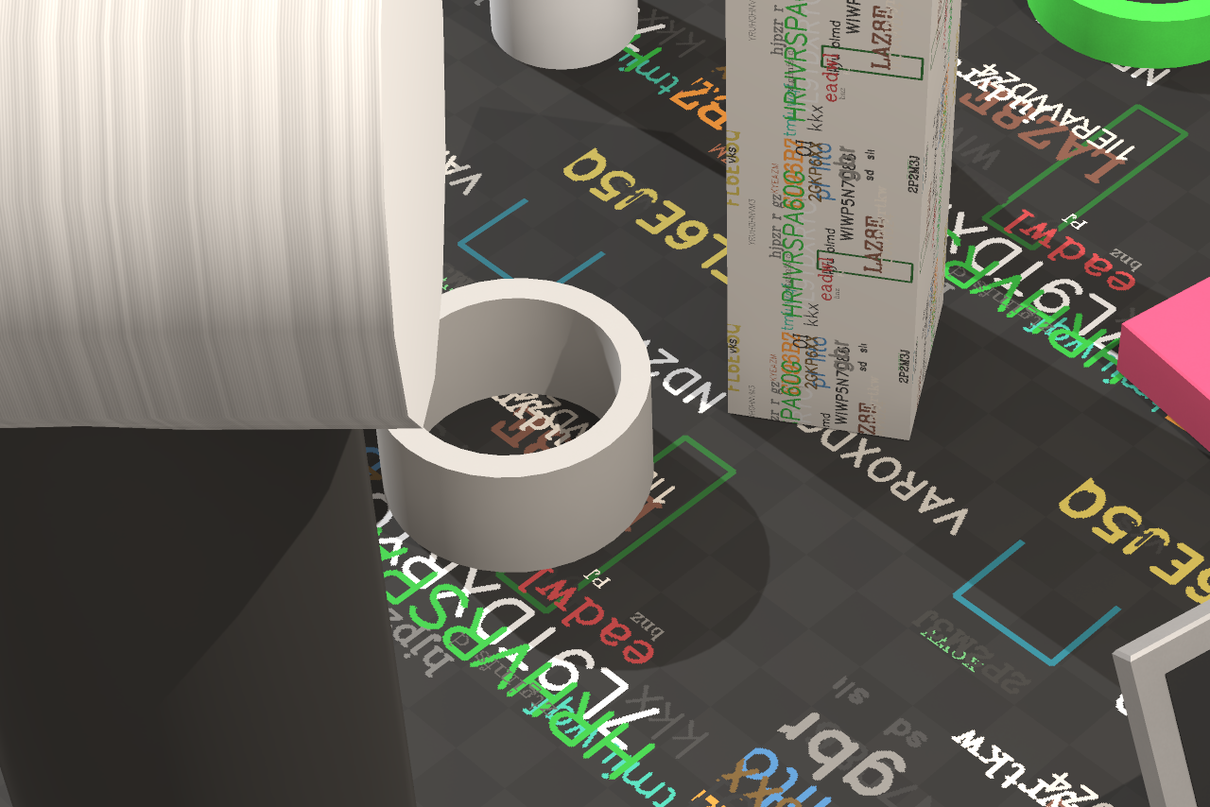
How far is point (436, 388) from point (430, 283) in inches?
24.20

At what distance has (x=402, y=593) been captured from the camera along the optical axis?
3.640 ft

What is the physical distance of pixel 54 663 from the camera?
57.3cm

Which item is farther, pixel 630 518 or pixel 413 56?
pixel 630 518

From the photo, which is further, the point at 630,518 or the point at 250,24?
the point at 630,518

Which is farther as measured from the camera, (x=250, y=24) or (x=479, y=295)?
(x=479, y=295)

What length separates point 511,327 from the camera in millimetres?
1150

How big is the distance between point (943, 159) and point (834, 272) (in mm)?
59

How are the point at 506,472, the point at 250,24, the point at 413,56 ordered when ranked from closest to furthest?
the point at 250,24
the point at 413,56
the point at 506,472

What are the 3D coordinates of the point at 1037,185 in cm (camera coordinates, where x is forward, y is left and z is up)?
(124.3, -16.6, 8.4)

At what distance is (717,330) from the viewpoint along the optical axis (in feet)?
3.917

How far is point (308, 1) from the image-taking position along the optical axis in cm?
46.7

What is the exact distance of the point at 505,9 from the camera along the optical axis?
1.292 metres

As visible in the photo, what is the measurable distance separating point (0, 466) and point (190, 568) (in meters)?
0.040

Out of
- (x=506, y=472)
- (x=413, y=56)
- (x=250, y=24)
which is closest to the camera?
(x=250, y=24)

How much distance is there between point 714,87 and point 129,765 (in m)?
0.733

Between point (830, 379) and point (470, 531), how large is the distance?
0.140 m

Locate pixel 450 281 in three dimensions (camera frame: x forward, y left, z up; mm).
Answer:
(1217, 58, 46)

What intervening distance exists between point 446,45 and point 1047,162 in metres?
0.248

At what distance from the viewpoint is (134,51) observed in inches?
18.37

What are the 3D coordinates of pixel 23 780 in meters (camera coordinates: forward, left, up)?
(0.619, 0.111, -0.072)

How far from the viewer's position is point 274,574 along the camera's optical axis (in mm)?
567

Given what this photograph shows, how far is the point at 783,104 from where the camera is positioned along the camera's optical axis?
105.3 centimetres
